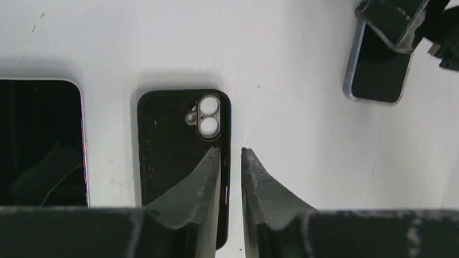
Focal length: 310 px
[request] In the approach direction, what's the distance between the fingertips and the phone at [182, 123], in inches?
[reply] 3.1
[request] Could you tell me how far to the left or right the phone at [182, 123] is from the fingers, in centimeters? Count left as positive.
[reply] 4.0
